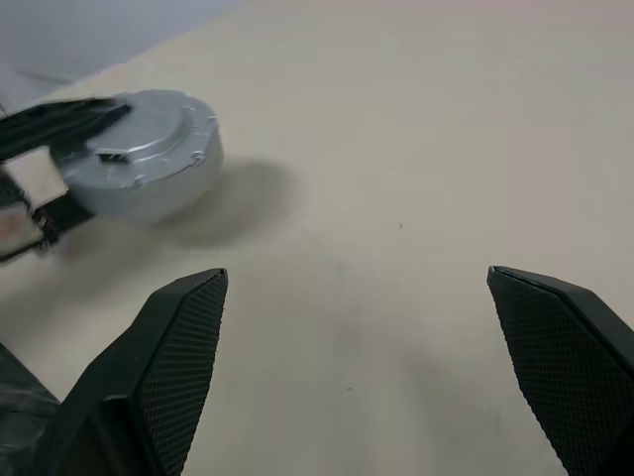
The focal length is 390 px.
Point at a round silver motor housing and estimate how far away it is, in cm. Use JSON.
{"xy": [144, 169], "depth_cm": 17.7}
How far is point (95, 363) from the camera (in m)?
0.063
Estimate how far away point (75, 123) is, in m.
0.179
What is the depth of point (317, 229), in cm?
23.8
